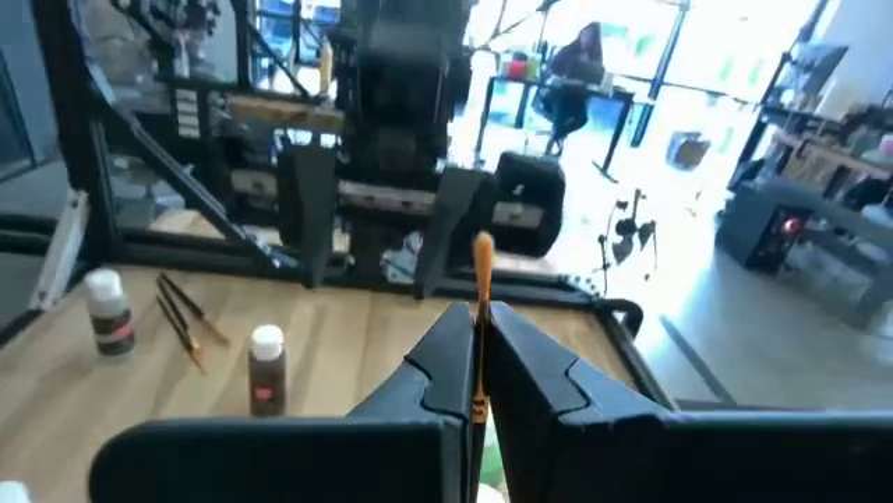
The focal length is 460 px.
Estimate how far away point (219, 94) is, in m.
1.57
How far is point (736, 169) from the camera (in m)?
3.86
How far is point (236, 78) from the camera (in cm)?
164.5
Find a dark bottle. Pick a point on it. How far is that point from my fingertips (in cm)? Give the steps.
Where the fingertips would meet: at (488, 325), depth ≈ 10.9 cm
Dark bottle: at (268, 341), depth ≈ 41.1 cm
Ahead = object depth - fingertip depth = 41.1 - 10.9 = 30.2 cm
Right of the fingertips ≈ -16.9 cm
Down from the fingertips ≈ 6.6 cm
Distance = sqrt(ahead^2 + right^2 + down^2) = sqrt(30.2^2 + (-16.9)^2 + 6.6^2) = 35.2 cm
